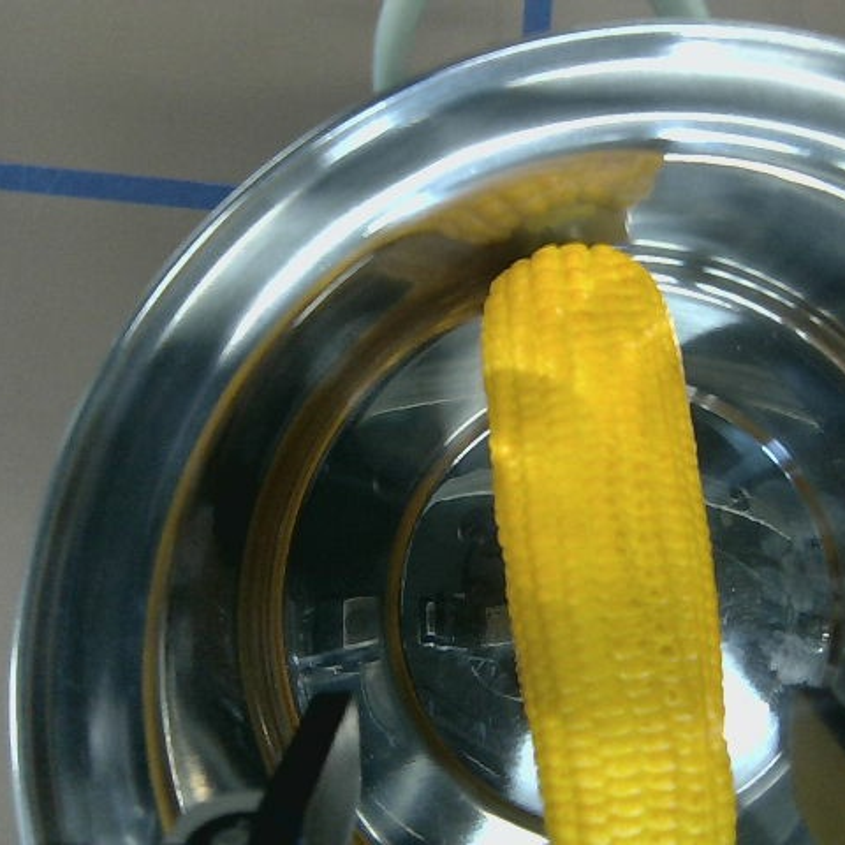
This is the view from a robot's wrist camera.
the corn at 595,474 distance along gripper axis = 0.03 m
vertical error from the gripper's centerline to the corn at 595,474, wrist view = 0.04 m up
